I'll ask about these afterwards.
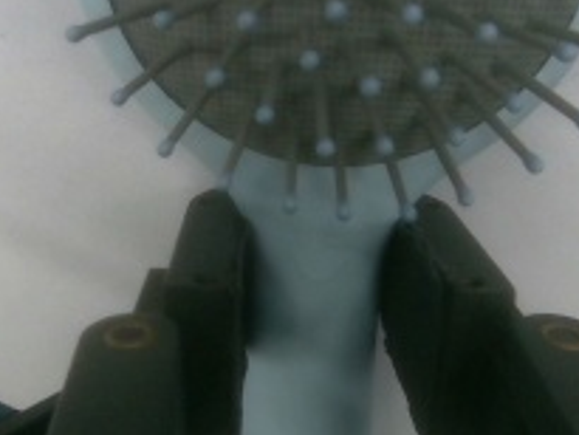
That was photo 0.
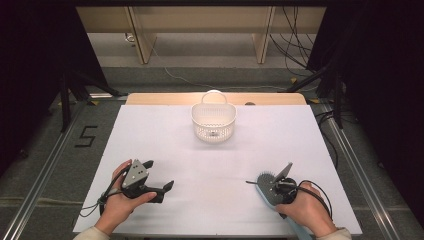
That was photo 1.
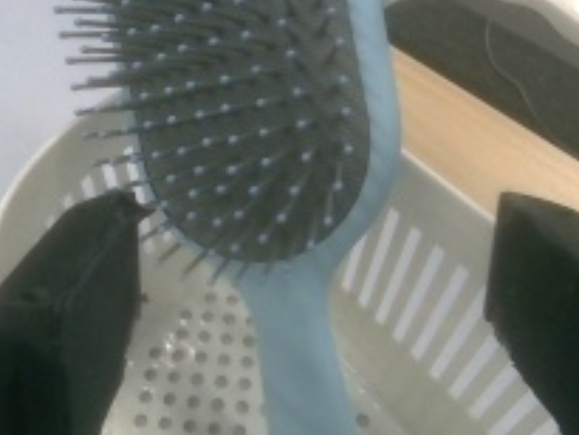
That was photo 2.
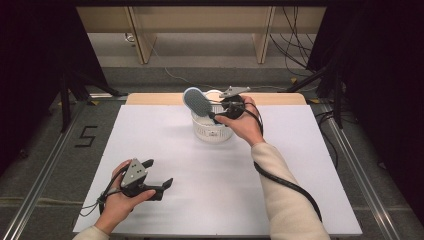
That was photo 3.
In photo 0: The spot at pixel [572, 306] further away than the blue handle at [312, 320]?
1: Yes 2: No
1: Yes
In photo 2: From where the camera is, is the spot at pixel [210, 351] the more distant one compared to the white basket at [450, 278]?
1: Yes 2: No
1: Yes
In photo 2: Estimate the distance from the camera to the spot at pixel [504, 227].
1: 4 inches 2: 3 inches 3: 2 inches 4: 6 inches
1: 4 inches
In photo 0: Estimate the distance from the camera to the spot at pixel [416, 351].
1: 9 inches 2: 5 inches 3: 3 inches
3: 3 inches
